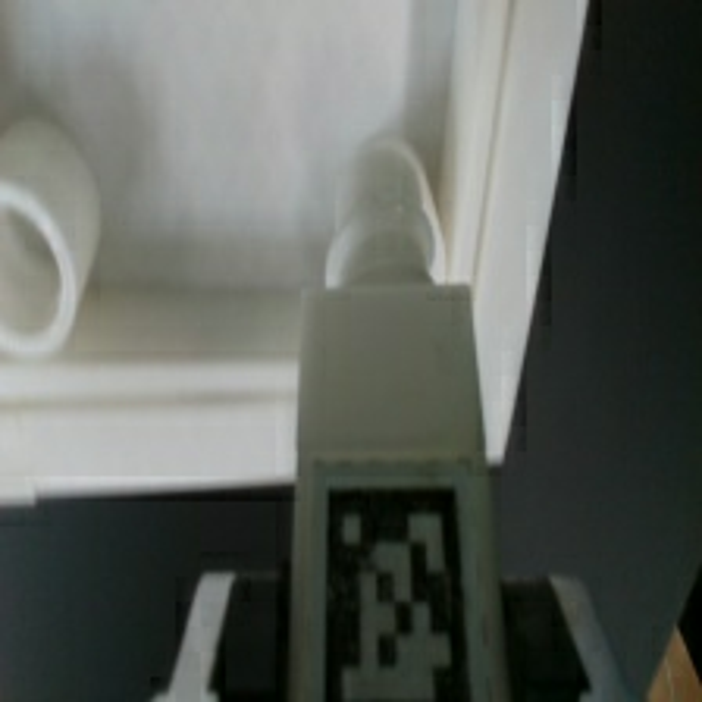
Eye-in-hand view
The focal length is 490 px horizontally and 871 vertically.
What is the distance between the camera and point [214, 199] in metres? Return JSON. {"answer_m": 0.172}
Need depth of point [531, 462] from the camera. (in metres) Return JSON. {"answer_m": 0.236}
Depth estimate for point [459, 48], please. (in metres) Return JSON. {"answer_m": 0.157}
